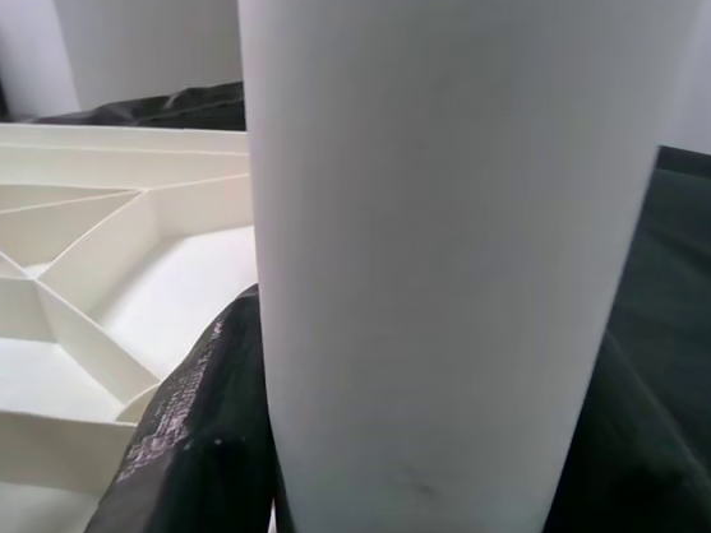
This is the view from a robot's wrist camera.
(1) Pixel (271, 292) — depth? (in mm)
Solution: 54 millimetres.
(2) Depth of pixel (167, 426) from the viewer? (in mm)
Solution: 58 millimetres.
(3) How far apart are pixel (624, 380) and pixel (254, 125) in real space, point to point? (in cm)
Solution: 5.1 centimetres.
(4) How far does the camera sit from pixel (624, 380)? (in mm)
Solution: 61 millimetres.
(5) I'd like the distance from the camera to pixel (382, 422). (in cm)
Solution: 5.3 centimetres.
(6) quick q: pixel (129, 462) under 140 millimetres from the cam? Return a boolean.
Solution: True
